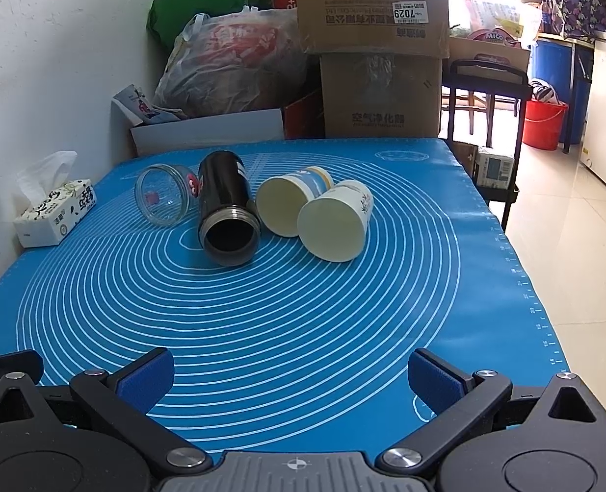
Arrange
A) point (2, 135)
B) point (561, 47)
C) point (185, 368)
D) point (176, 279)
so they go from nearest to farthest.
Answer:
point (185, 368)
point (176, 279)
point (2, 135)
point (561, 47)

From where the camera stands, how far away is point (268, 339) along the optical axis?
11.46 inches

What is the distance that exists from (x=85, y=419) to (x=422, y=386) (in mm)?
109

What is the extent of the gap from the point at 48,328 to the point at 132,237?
0.173 m

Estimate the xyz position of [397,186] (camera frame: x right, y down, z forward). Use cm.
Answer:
(13.2, -8.5, 50.0)

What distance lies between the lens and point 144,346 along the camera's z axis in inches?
11.51

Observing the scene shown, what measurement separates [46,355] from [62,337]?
0.026 m

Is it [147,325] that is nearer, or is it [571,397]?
[571,397]

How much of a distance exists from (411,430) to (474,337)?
0.328ft

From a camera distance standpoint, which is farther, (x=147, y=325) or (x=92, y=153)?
(x=92, y=153)

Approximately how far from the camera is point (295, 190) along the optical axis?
383 mm

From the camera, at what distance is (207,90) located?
0.718m

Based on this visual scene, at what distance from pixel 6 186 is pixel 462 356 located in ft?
2.130

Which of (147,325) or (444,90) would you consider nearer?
(147,325)

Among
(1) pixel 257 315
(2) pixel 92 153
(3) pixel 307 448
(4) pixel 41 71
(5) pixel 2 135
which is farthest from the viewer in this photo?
(2) pixel 92 153

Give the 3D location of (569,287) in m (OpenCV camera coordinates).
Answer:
(0.823, 0.115, 0.905)

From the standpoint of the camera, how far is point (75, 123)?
595mm

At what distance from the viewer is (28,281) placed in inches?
15.60

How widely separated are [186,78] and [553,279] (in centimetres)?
115.7

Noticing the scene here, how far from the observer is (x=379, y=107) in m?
0.697

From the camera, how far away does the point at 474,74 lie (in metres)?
0.646

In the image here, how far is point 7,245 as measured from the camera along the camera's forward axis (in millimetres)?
443

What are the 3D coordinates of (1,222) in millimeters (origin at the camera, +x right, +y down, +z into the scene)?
(-473, -45, 431)
